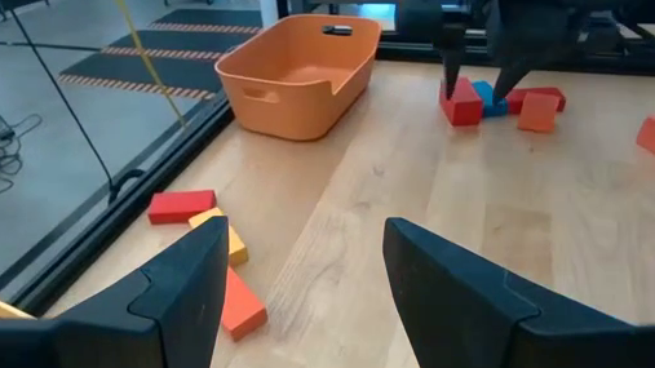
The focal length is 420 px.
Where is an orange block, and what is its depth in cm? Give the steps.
Location: (536, 120)
Edges: (535, 130), (541, 95)
Size in the image = √((541 − 535)² + (130 − 95)²) = 36 px
True size ≈ 3.6 cm
Distance from the camera = focal length × true size / size in the image = 420 × 3.6 / 36 = 42.0 cm
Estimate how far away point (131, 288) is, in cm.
6.8
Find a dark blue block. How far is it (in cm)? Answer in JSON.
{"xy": [492, 111], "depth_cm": 46.2}
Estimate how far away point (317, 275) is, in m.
0.324
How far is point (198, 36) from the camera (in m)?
3.305
